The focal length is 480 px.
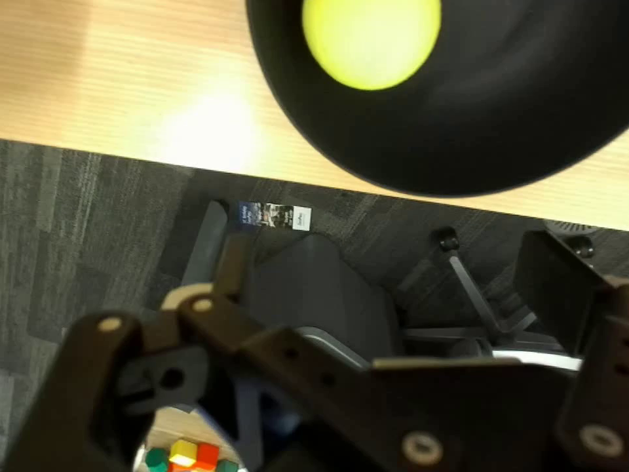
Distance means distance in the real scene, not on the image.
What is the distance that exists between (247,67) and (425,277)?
1417 millimetres

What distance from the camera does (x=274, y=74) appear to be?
19.9 centimetres

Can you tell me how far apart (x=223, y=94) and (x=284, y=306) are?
40.53 inches

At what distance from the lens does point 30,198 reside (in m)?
1.503

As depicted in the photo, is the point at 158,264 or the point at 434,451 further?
the point at 158,264

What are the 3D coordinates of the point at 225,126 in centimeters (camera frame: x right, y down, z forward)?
(-5.3, -6.5, 28.8)

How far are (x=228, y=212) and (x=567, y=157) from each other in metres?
1.319

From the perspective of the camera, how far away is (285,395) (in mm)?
82

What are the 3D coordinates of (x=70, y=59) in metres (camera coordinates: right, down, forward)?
(-0.135, -0.098, 0.267)

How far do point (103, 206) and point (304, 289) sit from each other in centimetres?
70.8

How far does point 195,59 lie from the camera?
263 mm

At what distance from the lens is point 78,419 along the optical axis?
7.8 cm

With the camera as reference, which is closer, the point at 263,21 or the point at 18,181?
the point at 263,21

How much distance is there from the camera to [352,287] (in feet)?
4.695

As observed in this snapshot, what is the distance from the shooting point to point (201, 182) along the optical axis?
1.412 metres

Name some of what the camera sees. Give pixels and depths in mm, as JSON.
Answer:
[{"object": "chair leg", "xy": [474, 292], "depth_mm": 1429}]

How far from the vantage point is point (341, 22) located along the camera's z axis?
0.194 m

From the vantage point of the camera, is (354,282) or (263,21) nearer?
(263,21)
